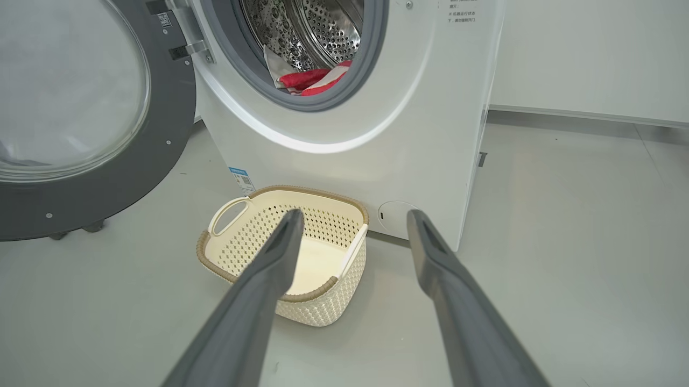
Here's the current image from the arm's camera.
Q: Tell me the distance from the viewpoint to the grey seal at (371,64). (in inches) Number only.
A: 15.1
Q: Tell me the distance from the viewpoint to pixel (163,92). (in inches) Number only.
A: 17.6
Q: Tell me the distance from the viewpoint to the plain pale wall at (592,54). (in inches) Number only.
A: 27.3
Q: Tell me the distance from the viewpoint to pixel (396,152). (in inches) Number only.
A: 17.5
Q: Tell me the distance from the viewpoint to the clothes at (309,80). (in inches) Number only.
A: 19.6
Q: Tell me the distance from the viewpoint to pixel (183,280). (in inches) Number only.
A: 24.3
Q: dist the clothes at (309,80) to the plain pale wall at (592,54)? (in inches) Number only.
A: 31.1
